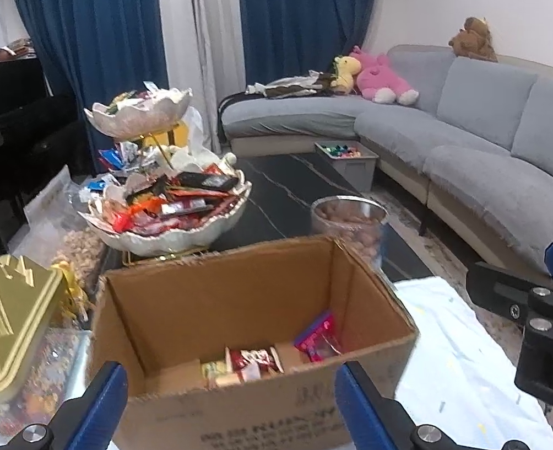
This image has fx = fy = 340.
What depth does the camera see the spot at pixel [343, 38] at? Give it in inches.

The spot at pixel [343, 38] sits about 96.8 inches away.

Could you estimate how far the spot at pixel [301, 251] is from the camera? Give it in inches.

About 13.1 inches.

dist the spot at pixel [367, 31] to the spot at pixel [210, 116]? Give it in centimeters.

153.9 centimeters or so.

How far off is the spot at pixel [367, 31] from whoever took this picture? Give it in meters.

It's about 2.504 meters away.

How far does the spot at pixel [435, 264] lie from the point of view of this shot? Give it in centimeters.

About 123.6 centimeters.

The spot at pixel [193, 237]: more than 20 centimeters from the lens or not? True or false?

True.

